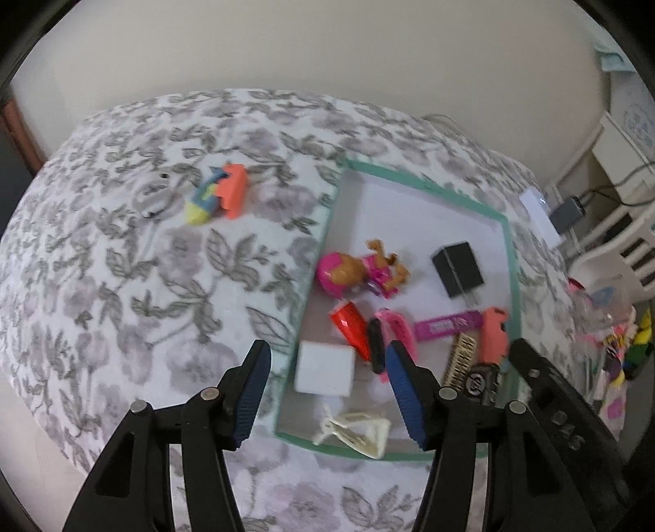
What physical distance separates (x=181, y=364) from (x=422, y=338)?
8.91 inches

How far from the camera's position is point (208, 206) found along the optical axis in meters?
0.248

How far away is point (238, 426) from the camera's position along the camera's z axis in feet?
0.204

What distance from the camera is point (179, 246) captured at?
24.3cm

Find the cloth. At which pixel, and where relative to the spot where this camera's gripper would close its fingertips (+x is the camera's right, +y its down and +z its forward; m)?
(123,266), offset (-0.238, -0.052, 0.095)

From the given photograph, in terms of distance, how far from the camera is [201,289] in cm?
22.8

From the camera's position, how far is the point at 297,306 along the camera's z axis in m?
0.232

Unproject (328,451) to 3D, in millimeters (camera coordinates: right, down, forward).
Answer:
(1, 129, 160)

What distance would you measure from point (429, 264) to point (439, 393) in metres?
0.211

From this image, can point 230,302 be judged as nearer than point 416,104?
Yes

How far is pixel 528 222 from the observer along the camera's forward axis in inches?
12.78

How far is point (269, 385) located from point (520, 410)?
192mm

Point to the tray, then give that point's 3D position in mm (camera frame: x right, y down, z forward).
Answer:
[425,185], at (123, -119, 279)

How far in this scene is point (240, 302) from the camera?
8.96 inches

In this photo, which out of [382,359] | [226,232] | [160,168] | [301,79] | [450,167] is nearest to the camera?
[382,359]

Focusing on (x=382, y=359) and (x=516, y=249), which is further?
(x=516, y=249)

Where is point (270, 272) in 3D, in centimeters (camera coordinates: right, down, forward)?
(-5.4, -0.8, 24.3)

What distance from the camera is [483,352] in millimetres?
216

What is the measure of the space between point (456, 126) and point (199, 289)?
1.809 feet
